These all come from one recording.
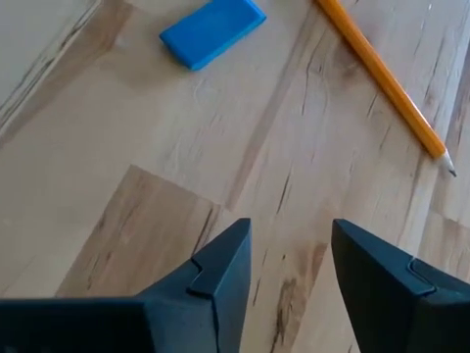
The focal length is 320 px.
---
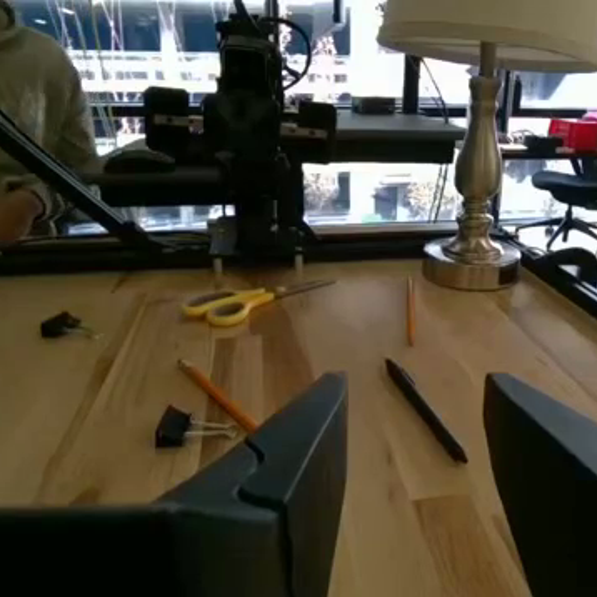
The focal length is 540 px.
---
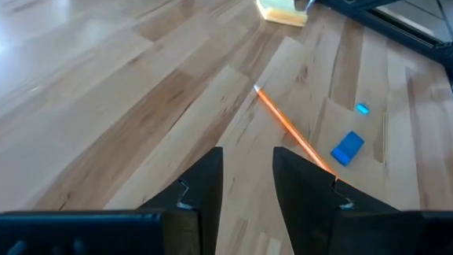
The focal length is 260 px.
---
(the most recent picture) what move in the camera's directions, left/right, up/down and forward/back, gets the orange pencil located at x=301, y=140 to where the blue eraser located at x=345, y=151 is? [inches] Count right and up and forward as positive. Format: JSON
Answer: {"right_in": 2.0, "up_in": -0.5, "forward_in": 0.1}
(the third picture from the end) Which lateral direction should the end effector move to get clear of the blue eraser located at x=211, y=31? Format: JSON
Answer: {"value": "right"}
